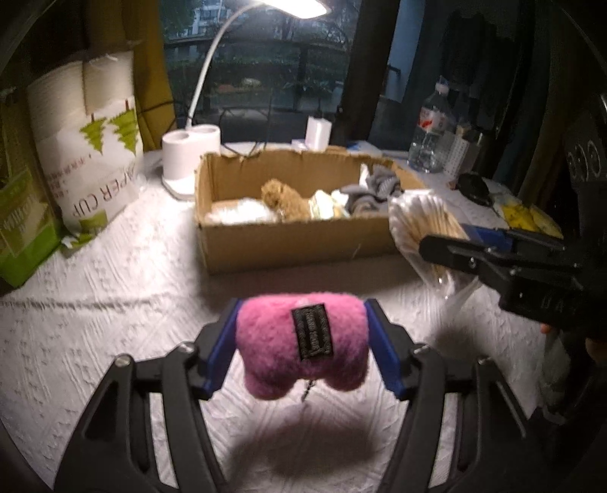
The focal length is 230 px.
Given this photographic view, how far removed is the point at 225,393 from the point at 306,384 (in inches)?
2.25

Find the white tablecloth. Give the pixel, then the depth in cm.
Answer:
(114, 303), 15.3 cm

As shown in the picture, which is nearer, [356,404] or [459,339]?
[356,404]

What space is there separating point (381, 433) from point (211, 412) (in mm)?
119

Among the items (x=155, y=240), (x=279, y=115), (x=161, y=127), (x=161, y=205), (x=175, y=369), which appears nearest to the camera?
(x=175, y=369)

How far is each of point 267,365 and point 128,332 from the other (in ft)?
0.452

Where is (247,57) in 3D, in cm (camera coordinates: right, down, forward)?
(-11.3, -39.1, 35.7)

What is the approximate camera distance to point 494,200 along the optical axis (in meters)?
0.433

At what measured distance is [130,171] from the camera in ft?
0.738

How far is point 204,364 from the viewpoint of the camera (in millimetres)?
68

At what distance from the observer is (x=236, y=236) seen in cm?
16.9

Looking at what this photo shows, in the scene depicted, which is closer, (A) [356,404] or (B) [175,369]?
(B) [175,369]

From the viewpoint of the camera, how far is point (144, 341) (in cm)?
14.0

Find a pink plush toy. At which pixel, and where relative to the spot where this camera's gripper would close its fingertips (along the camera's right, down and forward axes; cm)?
(304, 341), offset (0.1, 0.7, -3.7)

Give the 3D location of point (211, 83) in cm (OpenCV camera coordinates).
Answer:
(-18.5, -33.0, 36.7)

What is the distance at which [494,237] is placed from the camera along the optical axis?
12.9 centimetres

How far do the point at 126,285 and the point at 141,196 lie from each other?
0.158m

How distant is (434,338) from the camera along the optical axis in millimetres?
183

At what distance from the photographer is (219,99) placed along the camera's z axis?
1.303 ft
